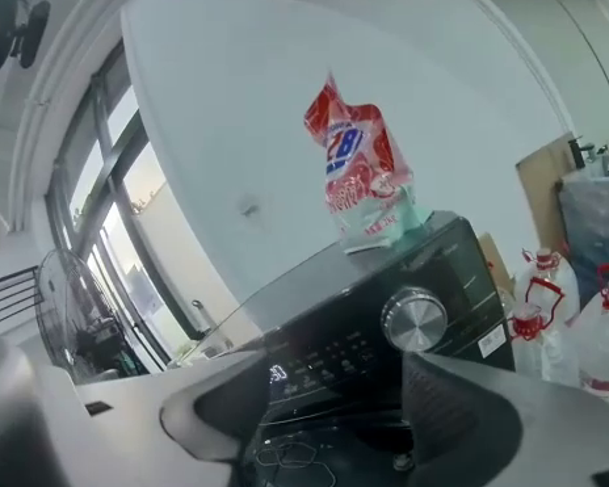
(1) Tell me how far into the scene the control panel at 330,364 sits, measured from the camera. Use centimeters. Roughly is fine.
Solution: It's roughly 20 centimeters from the lens.
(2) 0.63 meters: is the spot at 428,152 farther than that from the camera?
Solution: Yes
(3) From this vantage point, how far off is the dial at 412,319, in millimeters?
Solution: Estimated at 160 millimeters.
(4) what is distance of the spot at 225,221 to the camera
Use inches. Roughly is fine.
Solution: Approximately 42 inches.
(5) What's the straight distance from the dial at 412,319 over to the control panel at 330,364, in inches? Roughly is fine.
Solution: Close to 4 inches.
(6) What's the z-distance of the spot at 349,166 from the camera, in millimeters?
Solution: Its depth is about 259 millimeters.
